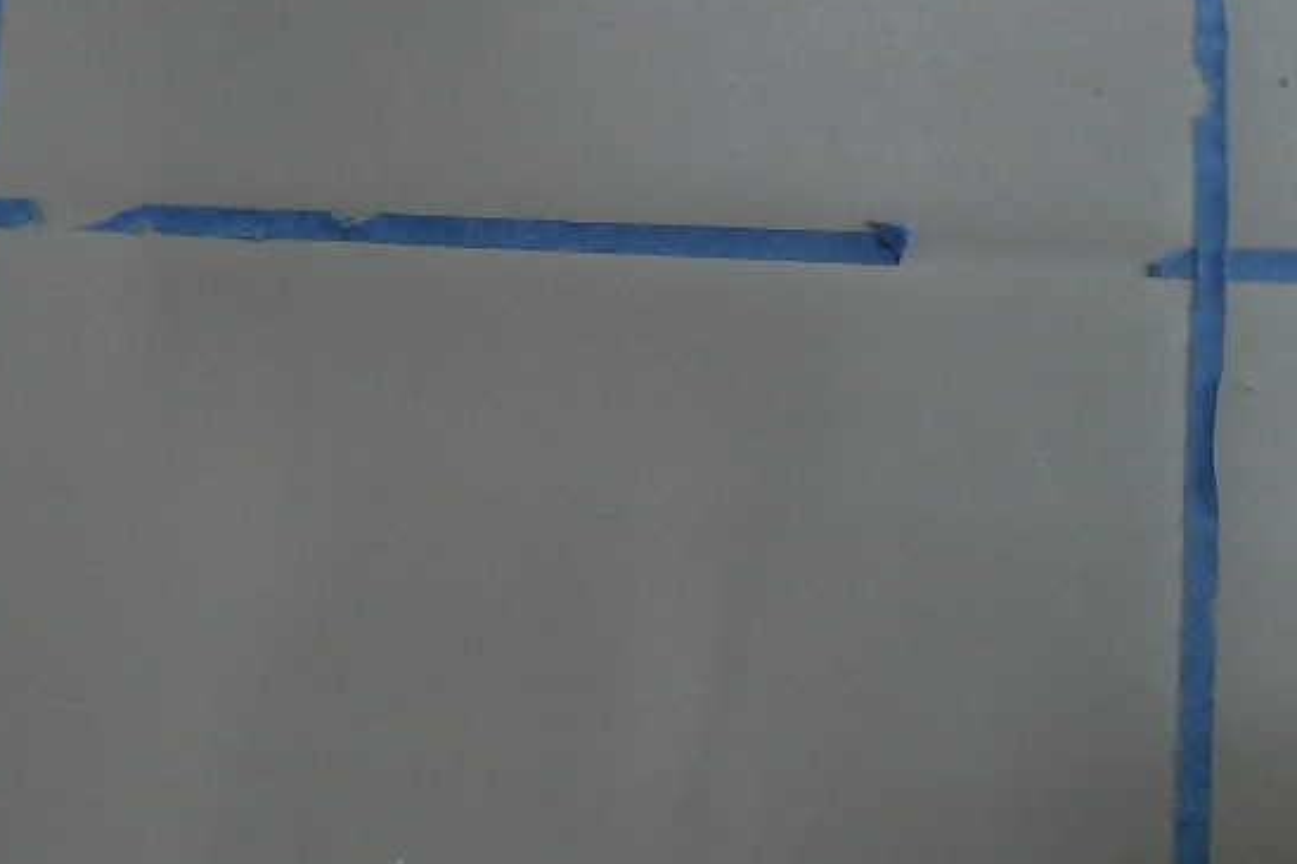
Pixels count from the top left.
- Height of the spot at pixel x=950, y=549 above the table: 0 mm
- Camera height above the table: 340 mm
